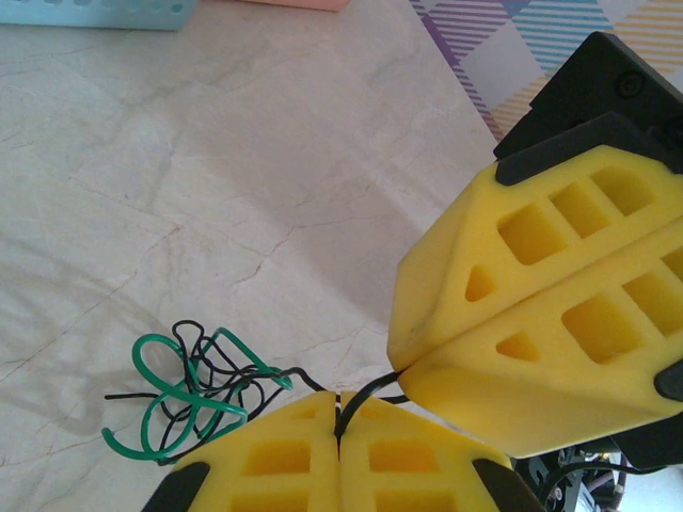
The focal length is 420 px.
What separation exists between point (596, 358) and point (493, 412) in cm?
2.0

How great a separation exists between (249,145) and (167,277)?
4.63 inches

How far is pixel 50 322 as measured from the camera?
0.185 metres

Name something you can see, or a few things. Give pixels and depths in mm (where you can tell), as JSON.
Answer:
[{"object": "cables", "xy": [197, 389]}, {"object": "black strand", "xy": [352, 404]}, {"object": "worktop", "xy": [215, 160], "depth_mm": 271}]

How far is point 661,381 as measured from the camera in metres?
0.063

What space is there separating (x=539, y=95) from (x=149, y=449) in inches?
8.15

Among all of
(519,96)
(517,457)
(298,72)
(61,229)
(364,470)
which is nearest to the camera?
(364,470)

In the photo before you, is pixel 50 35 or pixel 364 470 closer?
pixel 364 470

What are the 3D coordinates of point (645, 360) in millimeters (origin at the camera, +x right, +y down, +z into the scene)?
(49, 16, 65)

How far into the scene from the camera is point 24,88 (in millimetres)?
213

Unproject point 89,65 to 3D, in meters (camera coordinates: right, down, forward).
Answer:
(-0.143, -0.111, 0.240)

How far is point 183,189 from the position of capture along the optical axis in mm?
250

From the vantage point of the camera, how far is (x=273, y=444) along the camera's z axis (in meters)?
0.071

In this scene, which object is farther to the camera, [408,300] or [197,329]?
[197,329]

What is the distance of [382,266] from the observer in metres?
0.336

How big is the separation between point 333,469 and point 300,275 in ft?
0.728

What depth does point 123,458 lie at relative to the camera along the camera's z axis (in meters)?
0.184

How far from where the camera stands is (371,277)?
0.323m
